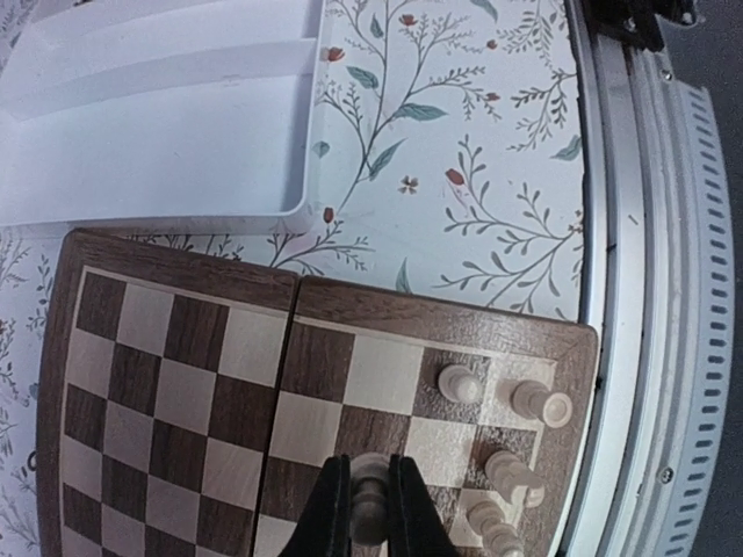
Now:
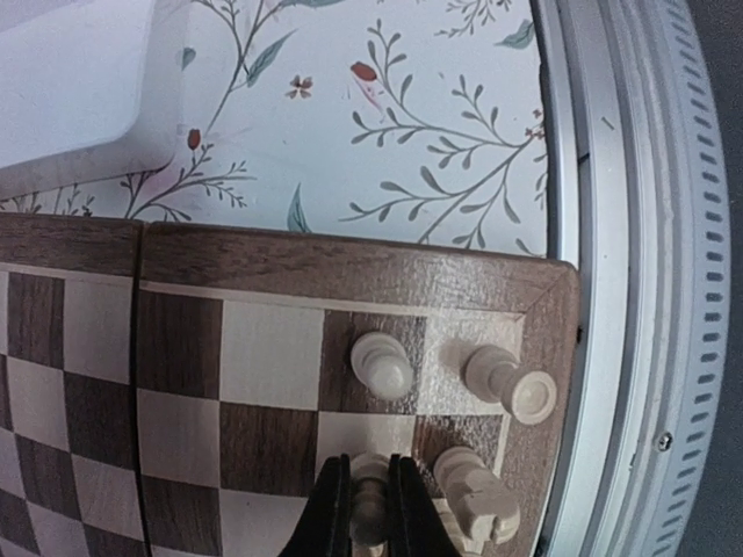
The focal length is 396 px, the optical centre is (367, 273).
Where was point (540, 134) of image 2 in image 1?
[579, 229]
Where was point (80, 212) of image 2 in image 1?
[231, 257]
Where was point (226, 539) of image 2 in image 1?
hidden
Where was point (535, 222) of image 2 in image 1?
[571, 296]
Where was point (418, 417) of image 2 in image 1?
[478, 426]
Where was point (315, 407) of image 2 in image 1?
[409, 413]
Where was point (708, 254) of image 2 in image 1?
[712, 324]
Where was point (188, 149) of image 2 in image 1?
[324, 222]
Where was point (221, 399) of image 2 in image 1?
[344, 403]
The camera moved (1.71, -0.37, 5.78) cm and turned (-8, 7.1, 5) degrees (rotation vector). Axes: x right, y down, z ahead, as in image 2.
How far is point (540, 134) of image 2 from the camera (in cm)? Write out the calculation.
Same point in image 1: (579, 229)
Lens distortion: too large to triangulate
Depth by eye: about 14.8 cm
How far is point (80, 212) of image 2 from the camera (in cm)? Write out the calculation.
Same point in image 1: (231, 257)
Lens distortion: too large to triangulate
Depth by eye: about 12.8 cm
